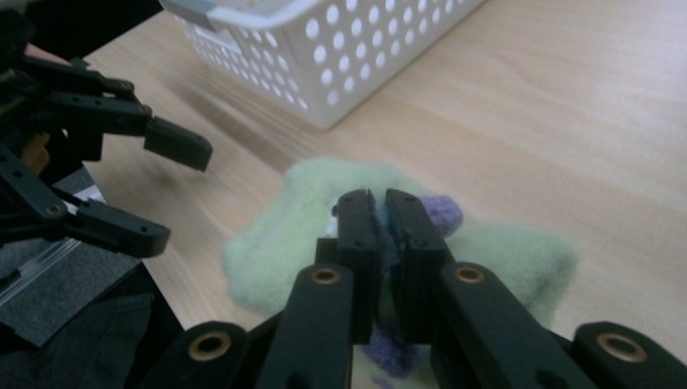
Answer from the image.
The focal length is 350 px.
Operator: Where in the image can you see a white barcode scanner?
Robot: Not found
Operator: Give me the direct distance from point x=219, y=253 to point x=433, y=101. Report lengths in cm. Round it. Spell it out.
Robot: Sixteen centimetres
